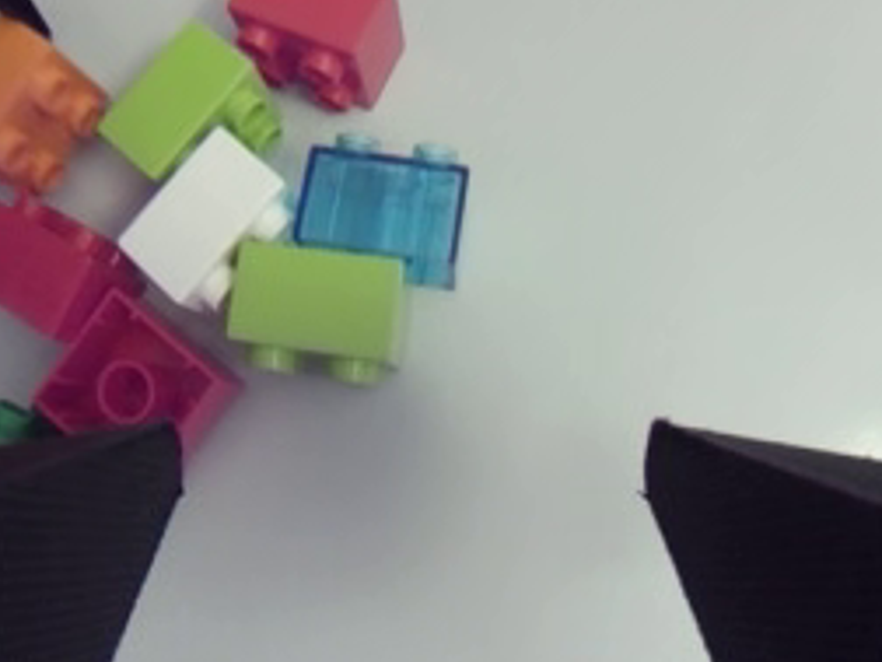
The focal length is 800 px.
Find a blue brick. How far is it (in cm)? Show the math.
Pixel: (379, 201)
Endpoints: (303, 198), (459, 221)
Span in the image = sqrt((459 - 303)^2 + (221 - 198)^2) = 158 px
Actual span ≈ 3.0 cm
Depth = focal length * actual span / span in the image = 800 * 3.0 / 158 = 15.2 cm
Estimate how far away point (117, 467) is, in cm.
8.5
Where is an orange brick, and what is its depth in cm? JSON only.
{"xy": [15, 113], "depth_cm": 15.2}
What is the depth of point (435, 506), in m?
0.167
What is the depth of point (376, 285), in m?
0.147
